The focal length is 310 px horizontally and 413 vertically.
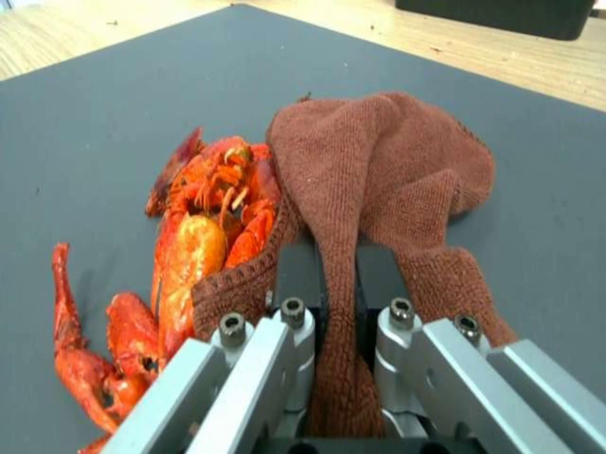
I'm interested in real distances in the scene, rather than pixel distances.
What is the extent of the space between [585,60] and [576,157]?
0.600 feet

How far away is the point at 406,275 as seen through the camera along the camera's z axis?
0.413 feet

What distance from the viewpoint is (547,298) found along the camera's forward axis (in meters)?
0.15

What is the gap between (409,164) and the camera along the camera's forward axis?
0.526 ft

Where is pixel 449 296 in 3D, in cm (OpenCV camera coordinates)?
(5.8, 2.0, 12.1)

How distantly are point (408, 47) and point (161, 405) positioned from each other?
14.97 inches

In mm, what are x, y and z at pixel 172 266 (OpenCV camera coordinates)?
(-53, 11, 126)

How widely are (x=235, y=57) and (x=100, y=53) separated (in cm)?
17.2

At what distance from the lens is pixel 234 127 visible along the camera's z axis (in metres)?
0.26

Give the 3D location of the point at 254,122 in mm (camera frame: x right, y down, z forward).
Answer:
(-41, -68, 259)

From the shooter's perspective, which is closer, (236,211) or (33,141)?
(236,211)

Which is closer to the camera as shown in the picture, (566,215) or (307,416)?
(307,416)

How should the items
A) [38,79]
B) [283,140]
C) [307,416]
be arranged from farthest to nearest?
[38,79], [283,140], [307,416]

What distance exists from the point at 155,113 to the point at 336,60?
19.0 centimetres

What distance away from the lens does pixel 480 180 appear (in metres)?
0.18

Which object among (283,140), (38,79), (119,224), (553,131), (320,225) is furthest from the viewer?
(38,79)

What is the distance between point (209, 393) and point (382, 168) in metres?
0.11

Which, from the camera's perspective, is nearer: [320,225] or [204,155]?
[320,225]

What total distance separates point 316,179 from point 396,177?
48 mm

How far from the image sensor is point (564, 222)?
17.9cm

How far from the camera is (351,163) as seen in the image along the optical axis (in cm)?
13.2

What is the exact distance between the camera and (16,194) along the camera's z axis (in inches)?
8.37

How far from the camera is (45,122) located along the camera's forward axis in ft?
0.90
